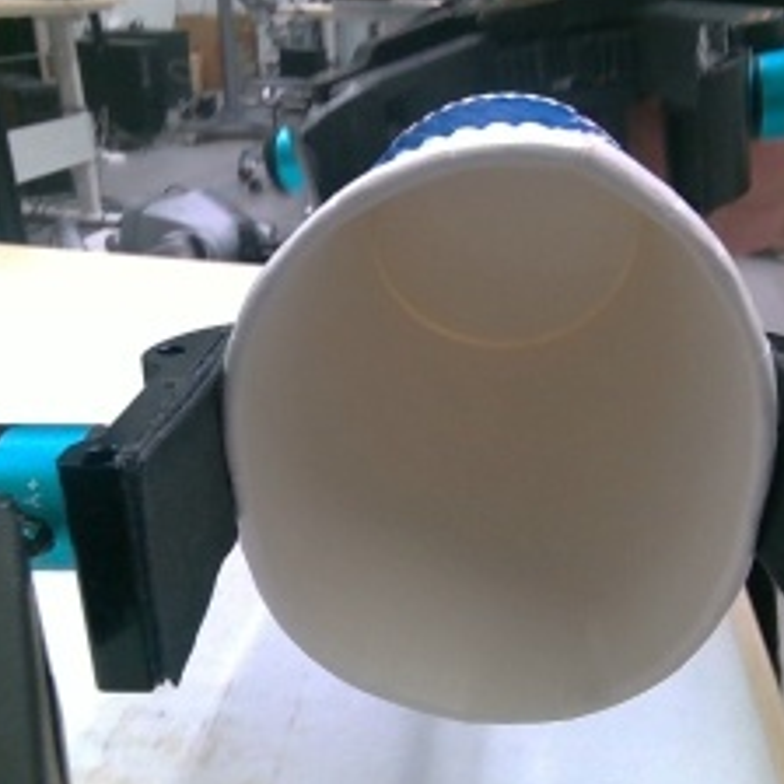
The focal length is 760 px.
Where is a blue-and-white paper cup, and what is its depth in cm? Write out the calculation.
Position in the image: (477, 467)
Edges: (297, 640), (705, 232)
Apparent span = sqrt((705 - 297)^2 + (640 - 232)^2) = 577 px
Physical span: about 6.5 cm
Depth = focal length * physical span / apparent span = 760 * 6.5 / 577 = 8.6 cm
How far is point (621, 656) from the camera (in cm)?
8.9
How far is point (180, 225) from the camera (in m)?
1.930
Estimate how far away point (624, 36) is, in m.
0.189
